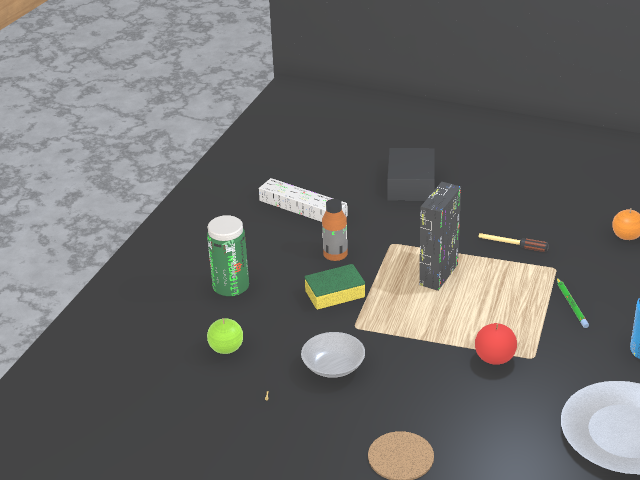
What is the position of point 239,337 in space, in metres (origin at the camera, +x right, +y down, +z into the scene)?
(-0.140, 0.169, 2.077)

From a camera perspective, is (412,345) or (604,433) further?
(412,345)

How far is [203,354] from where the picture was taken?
210.0cm

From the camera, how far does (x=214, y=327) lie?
2075 millimetres

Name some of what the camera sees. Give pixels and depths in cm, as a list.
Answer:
- jar (228,255): 216.8 cm
- coaster (401,456): 188.0 cm

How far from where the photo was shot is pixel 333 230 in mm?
2268

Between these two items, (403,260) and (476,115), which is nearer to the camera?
(403,260)

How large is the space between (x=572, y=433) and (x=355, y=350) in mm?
399

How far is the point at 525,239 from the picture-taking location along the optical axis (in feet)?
7.591

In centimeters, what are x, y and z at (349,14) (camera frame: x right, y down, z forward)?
(6.8, -52.3, 277.2)

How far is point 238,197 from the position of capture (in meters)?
2.501

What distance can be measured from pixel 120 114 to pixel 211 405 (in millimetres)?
2251

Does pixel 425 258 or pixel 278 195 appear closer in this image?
pixel 425 258

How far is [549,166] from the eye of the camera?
2.557 metres

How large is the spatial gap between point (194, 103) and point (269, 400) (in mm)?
2271

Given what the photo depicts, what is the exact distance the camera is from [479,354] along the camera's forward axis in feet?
6.674

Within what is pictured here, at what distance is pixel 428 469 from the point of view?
1.857m

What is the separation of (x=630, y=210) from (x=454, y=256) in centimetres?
36.0
